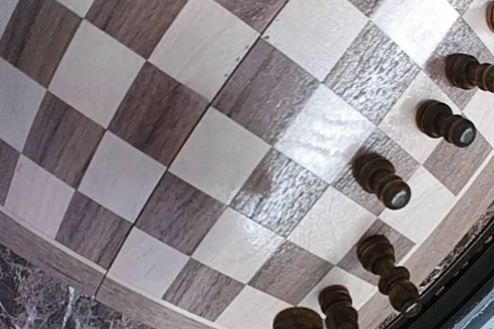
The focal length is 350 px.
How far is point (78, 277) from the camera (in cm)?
13.9
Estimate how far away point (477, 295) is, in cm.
22.5
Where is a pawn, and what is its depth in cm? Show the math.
Location: (375, 251)
Opposite edges: (378, 284), (404, 267)
Apparent size = √((404 - 378)² + (284 - 267)²) = 31 px
Physical size ≈ 1.3 cm
Distance from the camera = focal length · physical size / apparent size = 350 · 1.3 / 31 = 14.7 cm
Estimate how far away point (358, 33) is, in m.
0.122
